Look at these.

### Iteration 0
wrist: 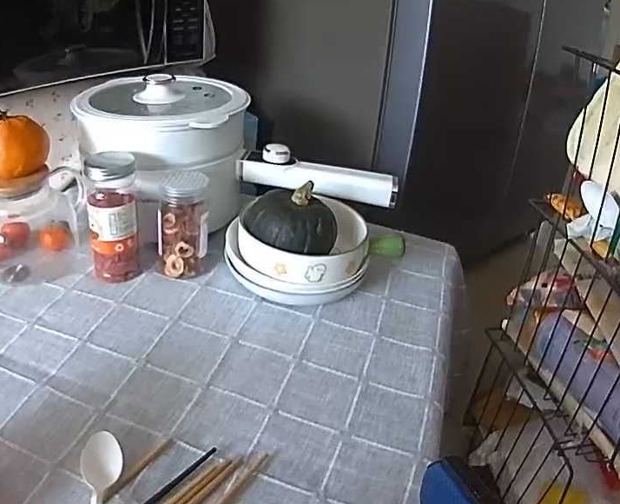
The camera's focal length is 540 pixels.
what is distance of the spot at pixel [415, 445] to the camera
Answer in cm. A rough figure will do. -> 46
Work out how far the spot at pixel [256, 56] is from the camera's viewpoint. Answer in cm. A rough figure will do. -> 102
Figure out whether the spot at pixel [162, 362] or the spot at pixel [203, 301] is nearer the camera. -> spot at pixel [162, 362]
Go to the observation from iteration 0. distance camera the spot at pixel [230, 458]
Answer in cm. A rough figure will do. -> 42
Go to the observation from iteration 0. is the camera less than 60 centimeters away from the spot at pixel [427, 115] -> no

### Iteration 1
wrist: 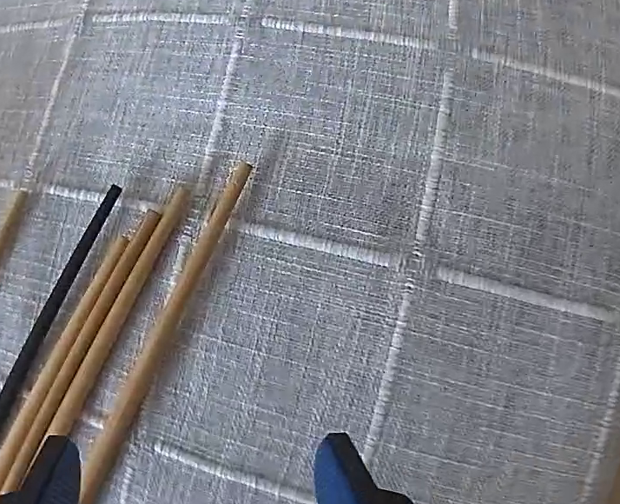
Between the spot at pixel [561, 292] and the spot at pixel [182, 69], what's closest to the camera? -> spot at pixel [561, 292]
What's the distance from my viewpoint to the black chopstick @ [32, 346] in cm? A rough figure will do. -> 16
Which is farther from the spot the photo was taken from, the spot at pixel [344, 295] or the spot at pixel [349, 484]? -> spot at pixel [344, 295]

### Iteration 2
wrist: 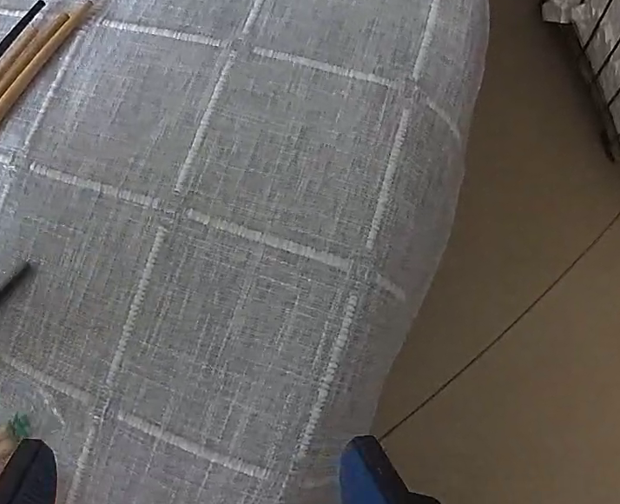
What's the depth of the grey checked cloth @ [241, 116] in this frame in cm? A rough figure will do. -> 19
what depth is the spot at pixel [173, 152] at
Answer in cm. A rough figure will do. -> 19

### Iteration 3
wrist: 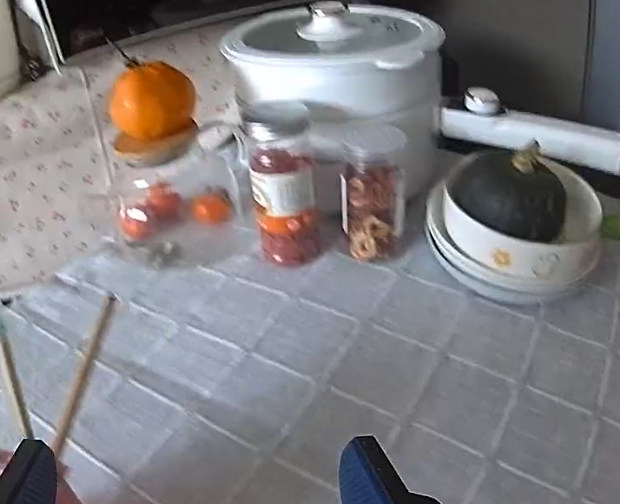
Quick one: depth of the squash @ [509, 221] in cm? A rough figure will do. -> 41
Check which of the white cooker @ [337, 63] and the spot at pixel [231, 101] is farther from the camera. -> spot at pixel [231, 101]
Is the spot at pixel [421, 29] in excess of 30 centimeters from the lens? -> yes

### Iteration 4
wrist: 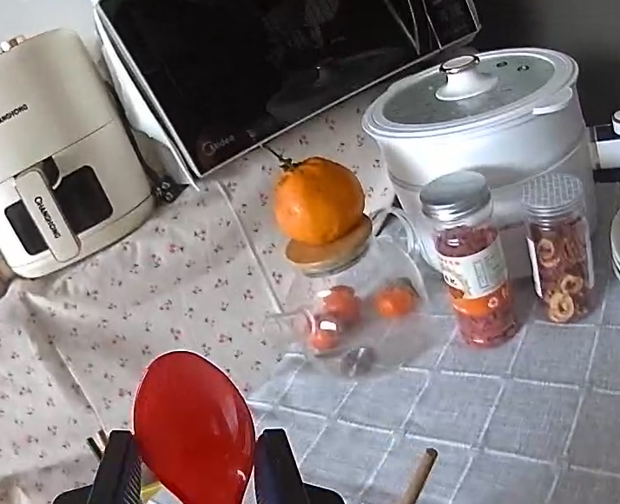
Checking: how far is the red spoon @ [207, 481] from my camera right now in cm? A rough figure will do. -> 10

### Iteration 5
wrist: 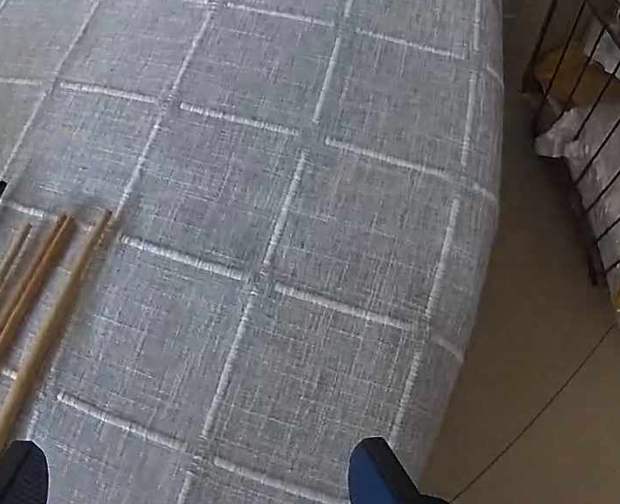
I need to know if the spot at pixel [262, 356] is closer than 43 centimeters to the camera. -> yes
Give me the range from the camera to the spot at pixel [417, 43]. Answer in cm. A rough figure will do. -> 26
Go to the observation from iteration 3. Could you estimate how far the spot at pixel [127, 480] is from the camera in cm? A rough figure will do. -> 33
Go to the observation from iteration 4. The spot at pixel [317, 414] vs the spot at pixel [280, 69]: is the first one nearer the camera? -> yes
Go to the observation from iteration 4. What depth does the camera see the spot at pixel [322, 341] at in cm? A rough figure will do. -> 53
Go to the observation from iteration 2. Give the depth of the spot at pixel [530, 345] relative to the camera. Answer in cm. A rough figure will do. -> 44
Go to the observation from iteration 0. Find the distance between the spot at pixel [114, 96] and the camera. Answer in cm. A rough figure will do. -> 66
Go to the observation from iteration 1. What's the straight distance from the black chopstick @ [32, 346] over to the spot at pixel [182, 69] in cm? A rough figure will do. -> 11
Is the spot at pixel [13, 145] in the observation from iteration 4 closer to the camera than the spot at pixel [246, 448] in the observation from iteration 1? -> no
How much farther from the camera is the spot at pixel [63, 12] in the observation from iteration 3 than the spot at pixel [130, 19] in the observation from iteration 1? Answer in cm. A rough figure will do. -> 35
